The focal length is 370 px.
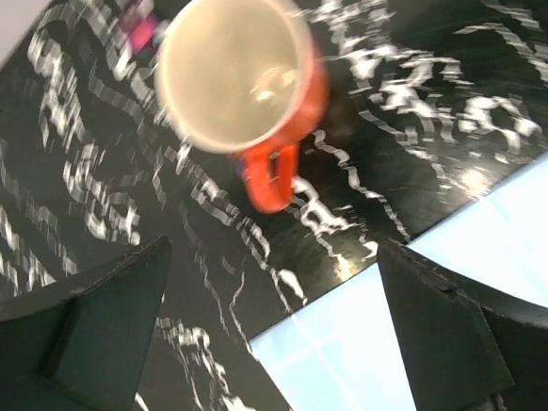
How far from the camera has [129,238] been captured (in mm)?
338

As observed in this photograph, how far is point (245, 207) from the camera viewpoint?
299 mm

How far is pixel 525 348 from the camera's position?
0.210 feet

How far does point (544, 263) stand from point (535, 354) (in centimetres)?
21.7

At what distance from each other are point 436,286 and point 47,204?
380mm

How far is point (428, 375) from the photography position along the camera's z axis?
104 mm

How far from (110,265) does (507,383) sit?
4.13 inches

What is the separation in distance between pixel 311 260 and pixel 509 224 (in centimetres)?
13.9

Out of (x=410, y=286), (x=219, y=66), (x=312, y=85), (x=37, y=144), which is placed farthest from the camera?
(x=37, y=144)

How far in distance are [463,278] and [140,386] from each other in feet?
1.117

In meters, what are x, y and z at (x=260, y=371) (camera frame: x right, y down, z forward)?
(-0.011, 0.140, 0.308)

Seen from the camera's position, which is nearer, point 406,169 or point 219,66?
point 219,66

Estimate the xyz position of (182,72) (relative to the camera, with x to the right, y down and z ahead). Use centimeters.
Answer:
(-5.1, -7.4, 20.2)

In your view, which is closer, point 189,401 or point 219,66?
point 219,66

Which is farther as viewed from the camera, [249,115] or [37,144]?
[37,144]

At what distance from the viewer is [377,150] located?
0.263m

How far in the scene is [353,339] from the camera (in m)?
0.279

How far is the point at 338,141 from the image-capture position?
0.889 feet

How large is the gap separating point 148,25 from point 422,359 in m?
0.301

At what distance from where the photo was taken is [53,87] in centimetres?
35.1

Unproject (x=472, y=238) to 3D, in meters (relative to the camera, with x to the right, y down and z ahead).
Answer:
(0.135, 0.023, 0.247)

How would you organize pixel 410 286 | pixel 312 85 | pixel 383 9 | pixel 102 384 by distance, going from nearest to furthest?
pixel 102 384
pixel 410 286
pixel 312 85
pixel 383 9

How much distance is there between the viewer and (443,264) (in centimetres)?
25.4
